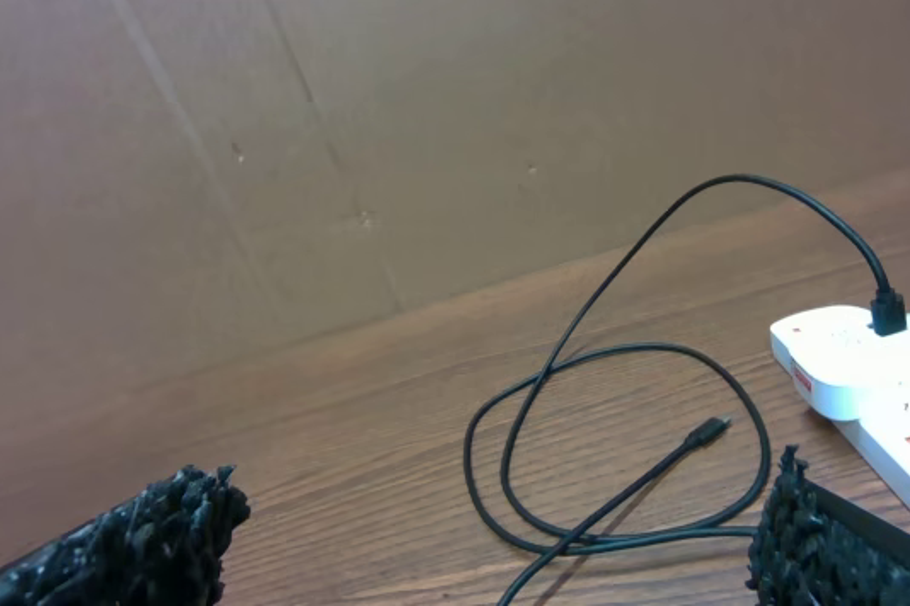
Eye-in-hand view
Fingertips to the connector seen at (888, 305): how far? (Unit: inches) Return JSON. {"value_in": 10.6}
